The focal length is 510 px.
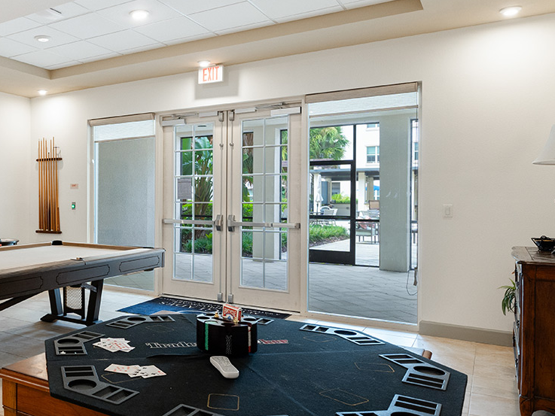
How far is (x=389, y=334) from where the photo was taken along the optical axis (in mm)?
4938

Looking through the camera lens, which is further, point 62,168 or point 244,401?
point 62,168

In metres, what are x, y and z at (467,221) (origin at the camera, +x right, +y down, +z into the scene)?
(1.63, 0.14, 4.94)

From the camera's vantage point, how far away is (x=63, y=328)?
14.9ft

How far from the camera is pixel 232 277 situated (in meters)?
5.89

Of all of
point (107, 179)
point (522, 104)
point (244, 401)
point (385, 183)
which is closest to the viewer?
point (244, 401)

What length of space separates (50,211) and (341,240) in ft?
19.2

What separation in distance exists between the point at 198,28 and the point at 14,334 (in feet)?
11.2

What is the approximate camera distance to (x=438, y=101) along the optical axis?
5060 mm

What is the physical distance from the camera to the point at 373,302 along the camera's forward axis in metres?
6.57

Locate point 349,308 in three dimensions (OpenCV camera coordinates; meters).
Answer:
(0.81, 1.19, 6.15)

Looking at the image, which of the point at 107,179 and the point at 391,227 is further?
the point at 391,227

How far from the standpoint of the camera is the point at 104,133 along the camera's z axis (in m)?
6.67

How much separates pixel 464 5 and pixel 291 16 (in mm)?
1393

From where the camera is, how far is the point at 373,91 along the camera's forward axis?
5322 millimetres

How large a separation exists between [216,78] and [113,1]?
1.75 metres

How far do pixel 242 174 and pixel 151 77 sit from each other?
67.6 inches

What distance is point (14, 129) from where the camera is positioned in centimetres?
682

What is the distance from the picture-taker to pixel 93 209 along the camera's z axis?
6.70 metres

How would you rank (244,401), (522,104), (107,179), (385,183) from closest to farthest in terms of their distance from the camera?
(244,401) → (522,104) → (107,179) → (385,183)

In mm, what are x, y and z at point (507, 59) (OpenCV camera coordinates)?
(1866, -1219, 4886)

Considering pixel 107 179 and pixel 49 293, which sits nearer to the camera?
pixel 49 293

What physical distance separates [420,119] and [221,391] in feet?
14.0
